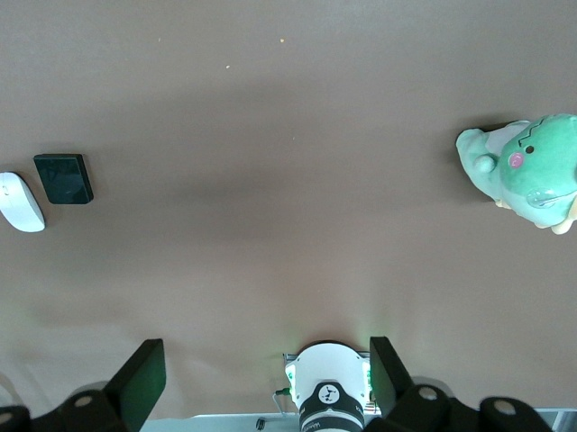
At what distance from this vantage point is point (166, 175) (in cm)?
56.8

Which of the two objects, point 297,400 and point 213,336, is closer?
point 297,400

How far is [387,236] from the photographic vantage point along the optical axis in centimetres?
59.7

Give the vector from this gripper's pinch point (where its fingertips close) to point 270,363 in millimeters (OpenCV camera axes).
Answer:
(-32, 259, 595)

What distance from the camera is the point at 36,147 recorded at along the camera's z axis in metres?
0.557

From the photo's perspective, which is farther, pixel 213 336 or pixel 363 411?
pixel 213 336

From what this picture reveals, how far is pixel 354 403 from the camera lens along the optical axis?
24.62 inches

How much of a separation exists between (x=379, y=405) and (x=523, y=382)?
816 mm

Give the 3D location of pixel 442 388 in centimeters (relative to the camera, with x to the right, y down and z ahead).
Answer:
(33.7, 38.1, 76.9)

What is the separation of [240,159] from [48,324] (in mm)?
579

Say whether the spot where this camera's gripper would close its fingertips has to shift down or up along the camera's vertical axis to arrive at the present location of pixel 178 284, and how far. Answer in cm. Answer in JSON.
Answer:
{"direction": "down", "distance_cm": 7.1}

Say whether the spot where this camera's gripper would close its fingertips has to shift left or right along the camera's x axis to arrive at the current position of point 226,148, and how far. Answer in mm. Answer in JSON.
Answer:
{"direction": "left", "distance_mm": 88}

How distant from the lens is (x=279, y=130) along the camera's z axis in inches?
20.62

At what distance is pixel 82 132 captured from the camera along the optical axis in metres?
0.542

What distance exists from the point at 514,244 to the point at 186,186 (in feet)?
1.847

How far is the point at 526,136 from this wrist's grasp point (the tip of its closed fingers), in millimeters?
374

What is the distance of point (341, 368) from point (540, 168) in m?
0.497

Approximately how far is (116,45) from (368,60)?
34.8 cm

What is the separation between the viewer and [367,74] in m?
0.481

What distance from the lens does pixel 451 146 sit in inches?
20.45

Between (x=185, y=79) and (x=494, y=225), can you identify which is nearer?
(x=185, y=79)

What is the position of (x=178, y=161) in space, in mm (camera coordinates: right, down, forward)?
(-178, -89, 555)

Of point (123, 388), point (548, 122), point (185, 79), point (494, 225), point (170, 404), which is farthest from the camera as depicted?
point (170, 404)

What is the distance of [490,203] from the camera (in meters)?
0.558

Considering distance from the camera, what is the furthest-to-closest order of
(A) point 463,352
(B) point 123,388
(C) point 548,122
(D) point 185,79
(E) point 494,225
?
(A) point 463,352 → (E) point 494,225 → (D) point 185,79 → (C) point 548,122 → (B) point 123,388

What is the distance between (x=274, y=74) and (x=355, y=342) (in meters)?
0.537

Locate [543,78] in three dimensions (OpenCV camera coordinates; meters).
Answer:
(0.343, -0.189, 0.470)
